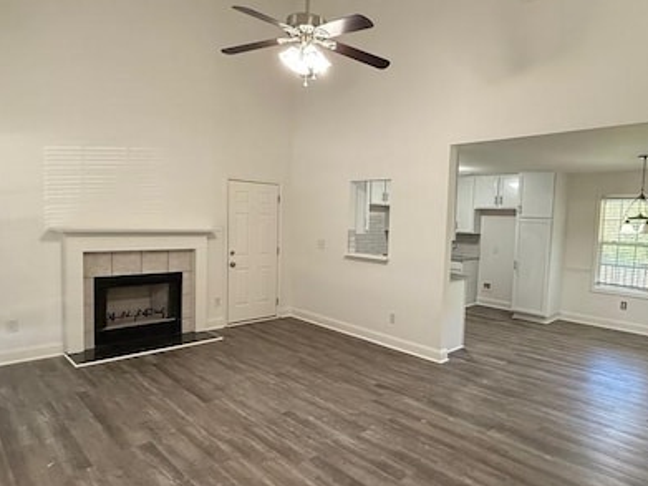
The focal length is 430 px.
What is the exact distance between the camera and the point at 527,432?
308cm

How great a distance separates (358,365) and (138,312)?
9.95 feet

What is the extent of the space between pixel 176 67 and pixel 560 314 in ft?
22.5

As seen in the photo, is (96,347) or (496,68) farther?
(96,347)

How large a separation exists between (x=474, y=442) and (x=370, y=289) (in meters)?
2.82

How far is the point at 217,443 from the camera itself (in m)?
3.10

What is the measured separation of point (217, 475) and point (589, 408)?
3.03 m

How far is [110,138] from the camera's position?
5.38m

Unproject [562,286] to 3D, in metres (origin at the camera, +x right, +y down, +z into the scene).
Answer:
(4.08, 0.74, 6.82)

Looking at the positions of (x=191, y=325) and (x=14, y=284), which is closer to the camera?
(x=14, y=284)

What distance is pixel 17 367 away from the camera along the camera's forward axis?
4.76m

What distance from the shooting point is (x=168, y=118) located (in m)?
5.76

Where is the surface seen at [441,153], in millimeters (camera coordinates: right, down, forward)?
(1339, -988, 4675)

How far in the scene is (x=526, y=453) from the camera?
2.79 metres

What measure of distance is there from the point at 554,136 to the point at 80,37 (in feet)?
16.7

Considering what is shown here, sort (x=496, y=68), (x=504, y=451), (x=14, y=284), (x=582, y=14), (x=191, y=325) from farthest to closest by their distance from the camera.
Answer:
(x=191, y=325) > (x=14, y=284) > (x=496, y=68) > (x=582, y=14) > (x=504, y=451)

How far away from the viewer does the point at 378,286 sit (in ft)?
18.1

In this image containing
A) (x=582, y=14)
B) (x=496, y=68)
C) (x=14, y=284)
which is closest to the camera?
(x=582, y=14)

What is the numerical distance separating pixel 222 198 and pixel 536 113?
165 inches

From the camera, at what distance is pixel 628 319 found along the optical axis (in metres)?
6.02

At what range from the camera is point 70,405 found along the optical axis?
380 cm

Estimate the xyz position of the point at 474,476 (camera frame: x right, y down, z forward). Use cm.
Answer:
(96, 147, 256)

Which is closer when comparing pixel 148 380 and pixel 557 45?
pixel 557 45
